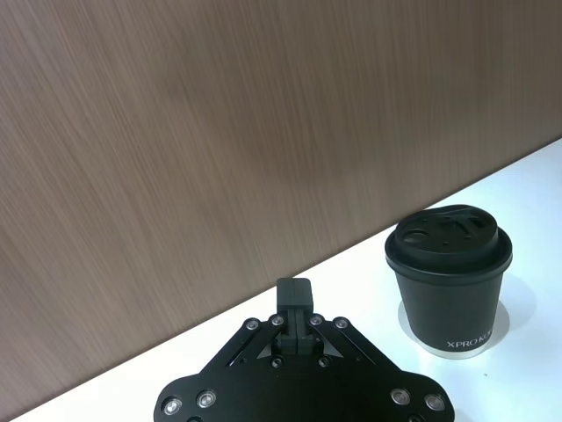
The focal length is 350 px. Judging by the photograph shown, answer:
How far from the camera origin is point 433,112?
0.465 meters

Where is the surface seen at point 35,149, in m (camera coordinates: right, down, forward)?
(-0.207, -0.054, 0.290)

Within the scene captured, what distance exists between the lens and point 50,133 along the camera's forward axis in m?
0.291

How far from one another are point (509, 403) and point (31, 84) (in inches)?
17.11

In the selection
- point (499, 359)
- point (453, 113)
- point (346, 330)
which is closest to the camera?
point (346, 330)

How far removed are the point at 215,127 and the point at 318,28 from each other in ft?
0.499

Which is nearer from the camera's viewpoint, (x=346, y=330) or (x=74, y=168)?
(x=346, y=330)

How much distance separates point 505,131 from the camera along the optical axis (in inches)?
21.21

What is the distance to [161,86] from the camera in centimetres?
31.7

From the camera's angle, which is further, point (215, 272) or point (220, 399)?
point (215, 272)

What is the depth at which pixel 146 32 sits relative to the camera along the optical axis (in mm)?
300

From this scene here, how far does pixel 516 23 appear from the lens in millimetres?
482

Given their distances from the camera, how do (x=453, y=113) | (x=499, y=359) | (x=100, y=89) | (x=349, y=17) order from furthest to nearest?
1. (x=453, y=113)
2. (x=349, y=17)
3. (x=100, y=89)
4. (x=499, y=359)

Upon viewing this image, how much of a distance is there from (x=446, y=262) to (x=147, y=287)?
0.291m

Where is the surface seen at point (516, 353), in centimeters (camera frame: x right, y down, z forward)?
(18.7, 11.1, 27.0)

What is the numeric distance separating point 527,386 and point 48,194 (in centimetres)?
41.3

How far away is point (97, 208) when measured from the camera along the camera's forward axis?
12.77 inches

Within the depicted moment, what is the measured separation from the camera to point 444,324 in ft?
0.848

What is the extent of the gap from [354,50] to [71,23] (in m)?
0.278

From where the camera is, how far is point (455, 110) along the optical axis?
0.481m

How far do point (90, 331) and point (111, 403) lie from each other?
0.074 metres

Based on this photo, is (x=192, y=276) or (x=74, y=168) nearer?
(x=74, y=168)

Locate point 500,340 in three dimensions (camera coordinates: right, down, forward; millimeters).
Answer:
(182, 106, 284)
